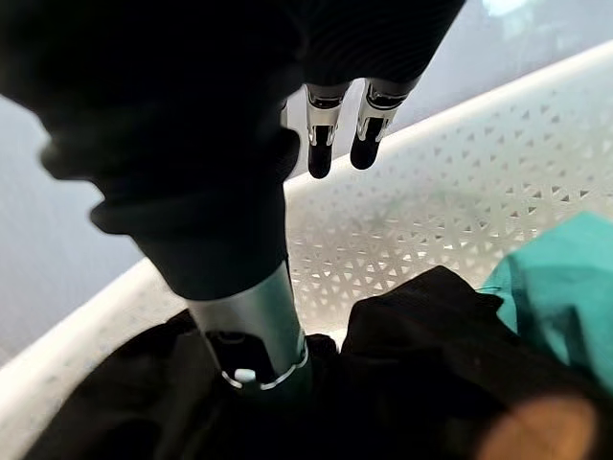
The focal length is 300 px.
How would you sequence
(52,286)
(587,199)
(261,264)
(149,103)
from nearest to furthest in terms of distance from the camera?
(149,103)
(261,264)
(587,199)
(52,286)

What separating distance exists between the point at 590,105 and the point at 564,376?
151 mm

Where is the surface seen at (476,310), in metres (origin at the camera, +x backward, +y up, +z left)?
(-0.125, -0.028, -0.077)

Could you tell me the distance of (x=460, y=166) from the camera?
0.18 m

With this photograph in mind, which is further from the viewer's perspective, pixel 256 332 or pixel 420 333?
pixel 420 333

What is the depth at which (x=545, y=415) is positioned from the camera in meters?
0.08

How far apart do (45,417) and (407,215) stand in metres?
0.21

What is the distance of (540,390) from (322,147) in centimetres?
13.4

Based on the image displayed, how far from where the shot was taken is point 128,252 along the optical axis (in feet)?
1.71

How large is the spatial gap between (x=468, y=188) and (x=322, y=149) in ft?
0.31

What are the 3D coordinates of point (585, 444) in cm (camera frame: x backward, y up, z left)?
(-7.2, -5.0, -7.3)

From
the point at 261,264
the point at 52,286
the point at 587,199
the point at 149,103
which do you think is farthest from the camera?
the point at 52,286

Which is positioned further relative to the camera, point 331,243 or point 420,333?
point 331,243

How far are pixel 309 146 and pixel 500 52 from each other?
0.24 m

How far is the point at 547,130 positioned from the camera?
0.16m

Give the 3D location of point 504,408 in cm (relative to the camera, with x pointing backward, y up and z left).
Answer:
(-7.7, -4.2, -5.5)

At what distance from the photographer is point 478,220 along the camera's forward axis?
190 millimetres

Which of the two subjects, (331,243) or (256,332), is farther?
(331,243)

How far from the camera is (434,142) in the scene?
0.18 meters

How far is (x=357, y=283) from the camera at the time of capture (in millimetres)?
225

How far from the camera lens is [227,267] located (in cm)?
6.1

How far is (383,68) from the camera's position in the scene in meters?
0.08

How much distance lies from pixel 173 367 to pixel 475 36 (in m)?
0.36
